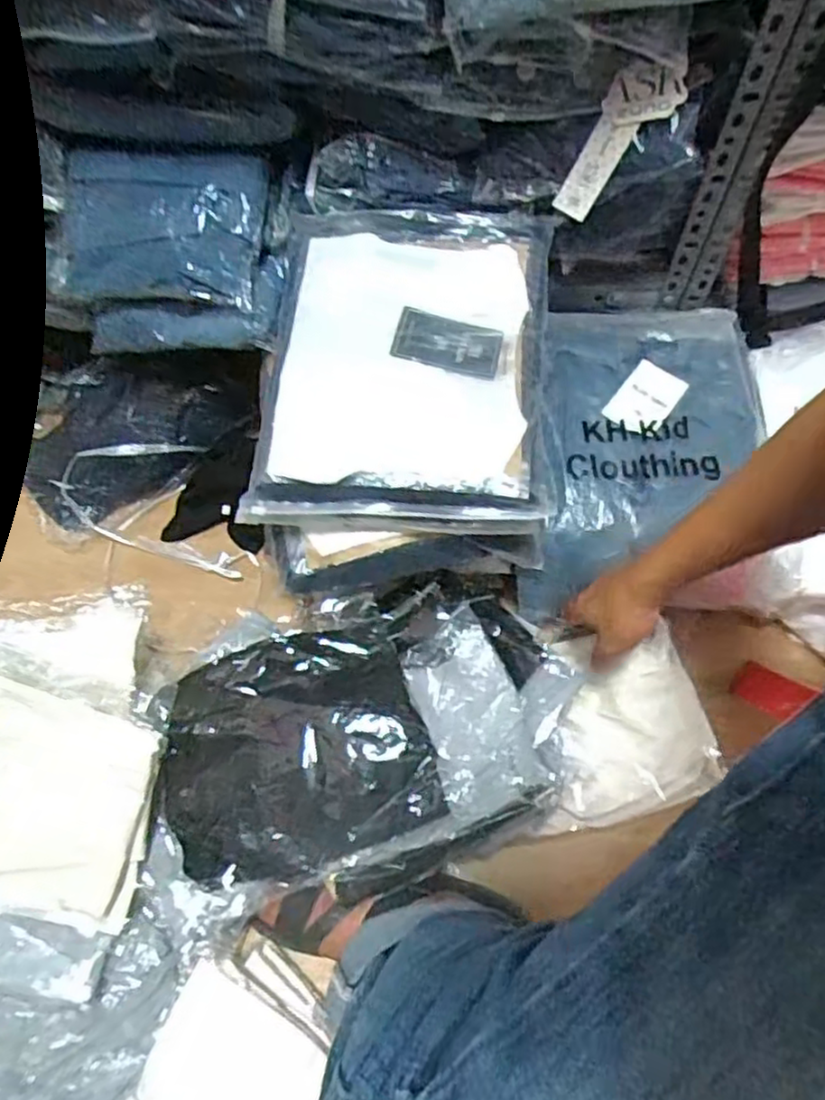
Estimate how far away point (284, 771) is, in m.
0.61
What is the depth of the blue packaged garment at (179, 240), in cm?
69.9
